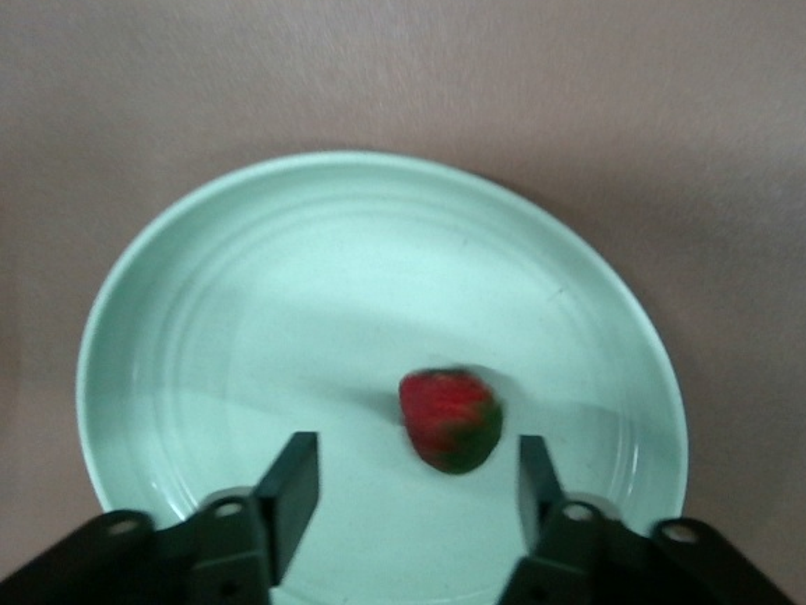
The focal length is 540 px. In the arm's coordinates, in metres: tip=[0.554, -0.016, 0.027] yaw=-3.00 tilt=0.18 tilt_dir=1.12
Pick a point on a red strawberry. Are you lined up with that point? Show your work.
Red strawberry: pixel (451, 410)
Spot straight below the gripper: (424, 454)
Offset right in the picture ≈ 0.009 m
Offset up in the picture ≈ 0.017 m
Picture right, in the arm's axes = (cos(yaw), sin(yaw)) = (cos(-3.00), sin(-3.00)) = (-0.990, -0.141)
Picture up, in the arm's axes = (-sin(yaw), cos(yaw)) = (0.141, -0.990)
Move = offset right × picture right + offset up × picture up = 0.009 × (-0.990, -0.141) + 0.017 × (0.141, -0.990) = (-0.007, -0.018) m
New position = tip + move = (0.554, -0.016) + (-0.007, -0.018) = (0.547, -0.034) m
Distance to move = √((-0.007)² + (-0.018)²) = 0.019 m
Lined up (within 0.02 m)? 0.019 < 0.02, so yes
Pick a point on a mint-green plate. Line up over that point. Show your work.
Mint-green plate: pixel (271, 308)
Spot straight below the gripper: (424, 454)
Offset right in the picture ≈ -0.052 m
Offset up in the picture ≈ 0.047 m
Picture right, in the arm's axes = (cos(yaw), sin(yaw)) = (cos(-3.00), sin(-3.00)) = (-0.990, -0.141)
Picture up, in the arm's axes = (-sin(yaw), cos(yaw)) = (0.141, -0.990)
Move = offset right × picture right + offset up × picture up = -0.052 × (-0.990, -0.141) + 0.047 × (0.141, -0.990) = (0.058, -0.039) m
New position = tip + move = (0.554, -0.016) + (0.058, -0.039) = (0.612, -0.055) m
Distance to move = √(0.058² + (-0.039)²) = 0.070 m
Lined up before the move (within 0.02 m)? 0.070 ≥ 0.02, so no
